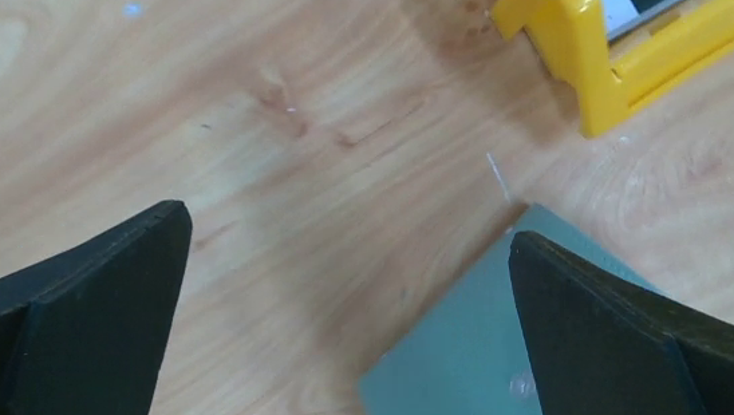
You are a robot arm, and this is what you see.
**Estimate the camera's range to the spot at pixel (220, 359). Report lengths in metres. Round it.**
0.25 metres.

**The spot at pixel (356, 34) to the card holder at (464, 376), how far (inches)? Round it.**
6 inches.

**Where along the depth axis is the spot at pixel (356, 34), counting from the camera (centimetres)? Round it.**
24 centimetres.

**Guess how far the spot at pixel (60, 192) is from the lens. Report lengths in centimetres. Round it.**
25 centimetres.

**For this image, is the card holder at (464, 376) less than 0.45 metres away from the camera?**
Yes.

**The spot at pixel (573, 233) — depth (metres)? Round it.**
0.24 metres.

